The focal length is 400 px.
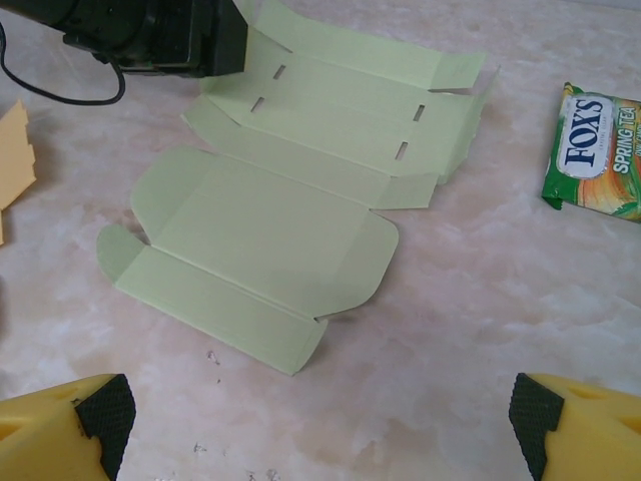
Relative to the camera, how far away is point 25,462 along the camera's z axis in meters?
0.062

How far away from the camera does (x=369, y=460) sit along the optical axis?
22.6 centimetres

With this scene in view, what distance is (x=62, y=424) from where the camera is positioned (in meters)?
0.070

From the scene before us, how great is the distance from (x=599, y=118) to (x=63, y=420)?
40.0 centimetres

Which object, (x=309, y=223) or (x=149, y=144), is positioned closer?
(x=309, y=223)

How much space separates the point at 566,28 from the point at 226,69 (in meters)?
0.382

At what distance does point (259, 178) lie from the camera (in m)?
0.334

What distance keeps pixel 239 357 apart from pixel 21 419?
19.4 cm

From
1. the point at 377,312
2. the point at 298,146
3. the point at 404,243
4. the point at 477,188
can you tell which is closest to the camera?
the point at 377,312

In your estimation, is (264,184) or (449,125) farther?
(449,125)

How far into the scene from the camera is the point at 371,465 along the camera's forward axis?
22.5 cm

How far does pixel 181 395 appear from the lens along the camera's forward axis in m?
0.247

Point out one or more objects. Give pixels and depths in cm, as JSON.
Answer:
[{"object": "paper box", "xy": [289, 201], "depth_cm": 32.1}, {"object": "marbled table", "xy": [481, 302], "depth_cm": 27.4}]

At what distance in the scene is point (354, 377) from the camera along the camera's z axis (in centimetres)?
25.0

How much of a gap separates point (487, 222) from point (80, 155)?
35.5 centimetres

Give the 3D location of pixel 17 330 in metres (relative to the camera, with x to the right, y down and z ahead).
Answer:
(-0.211, 0.059, 0.271)

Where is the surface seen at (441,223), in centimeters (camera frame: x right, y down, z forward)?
(9.4, -1.6, 30.7)

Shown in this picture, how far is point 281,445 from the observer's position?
9.10 inches
